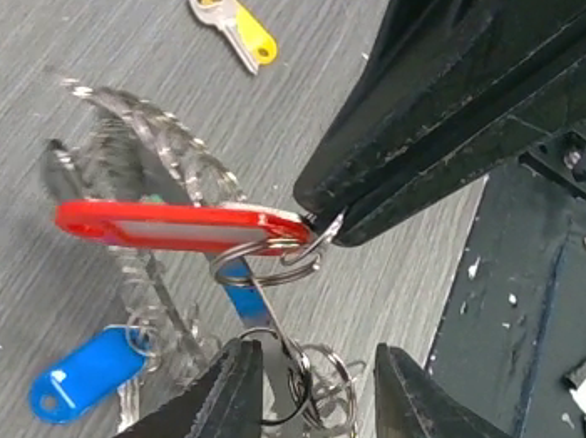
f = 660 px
Query: Trimming the picture strip by strip from its top, does the silver key at (216, 9) survive longer than the blue key at (104, 363)? Format: JSON
Result: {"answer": "no"}
Query: Suppose this photo were printed on window glass so it reads correctly from indoors. Seen from outdoors, is the blue key at (104, 363) to the left or right of the silver key at (216, 9)? Format: JSON
Result: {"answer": "right"}
